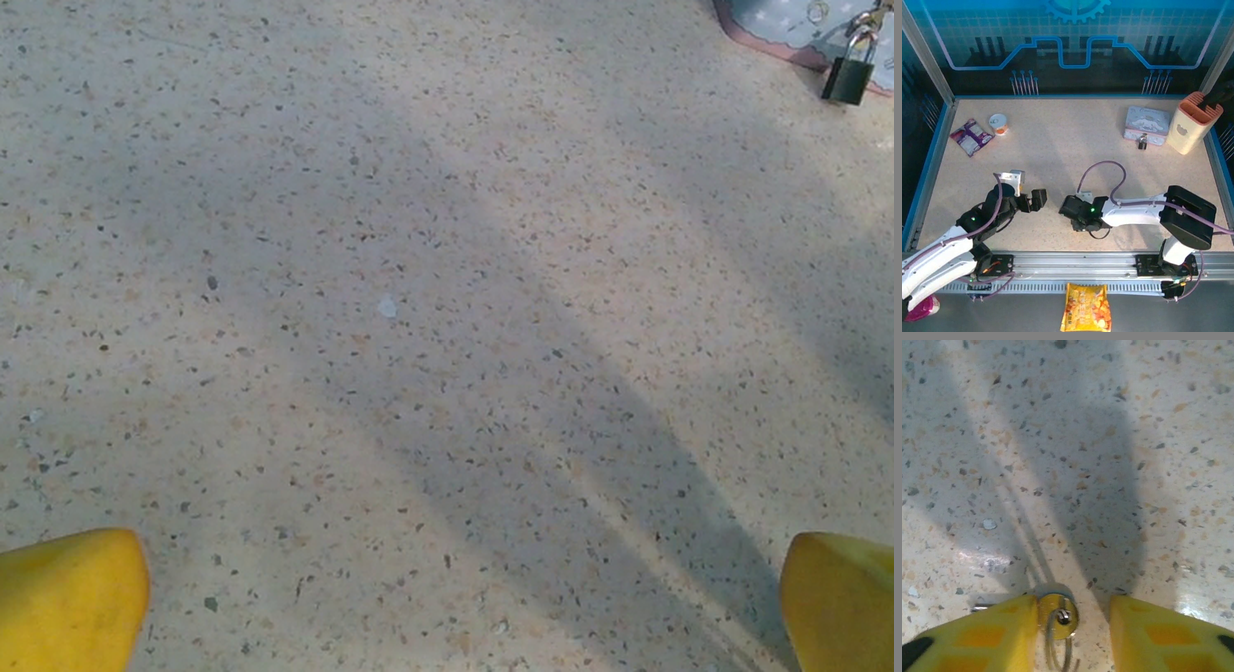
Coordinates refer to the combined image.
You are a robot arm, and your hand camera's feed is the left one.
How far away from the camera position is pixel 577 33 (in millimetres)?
377

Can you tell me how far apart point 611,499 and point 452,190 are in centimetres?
14.6

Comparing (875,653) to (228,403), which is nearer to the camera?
(875,653)

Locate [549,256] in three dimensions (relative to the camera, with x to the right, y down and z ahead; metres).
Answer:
(0.046, -0.035, 0.288)

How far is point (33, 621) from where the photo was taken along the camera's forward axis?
72 millimetres

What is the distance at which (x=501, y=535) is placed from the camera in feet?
0.725

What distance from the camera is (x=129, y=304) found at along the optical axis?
8.33 inches

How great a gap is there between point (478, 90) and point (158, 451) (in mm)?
229

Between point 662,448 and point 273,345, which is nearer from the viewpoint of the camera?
point 273,345

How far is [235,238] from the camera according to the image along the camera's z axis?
236 mm

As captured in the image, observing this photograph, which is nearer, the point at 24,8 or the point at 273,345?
the point at 273,345

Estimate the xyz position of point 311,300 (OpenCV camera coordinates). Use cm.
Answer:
(-5.0, -1.3, 23.6)

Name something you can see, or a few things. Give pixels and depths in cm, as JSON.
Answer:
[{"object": "padlock", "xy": [847, 74], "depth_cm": 43.7}]

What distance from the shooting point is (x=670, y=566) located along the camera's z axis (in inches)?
9.39

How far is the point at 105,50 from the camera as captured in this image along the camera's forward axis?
0.832ft

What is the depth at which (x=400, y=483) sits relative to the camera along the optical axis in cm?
21.7

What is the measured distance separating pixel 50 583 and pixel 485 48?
32.8 centimetres

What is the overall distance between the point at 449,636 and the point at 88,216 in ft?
0.605
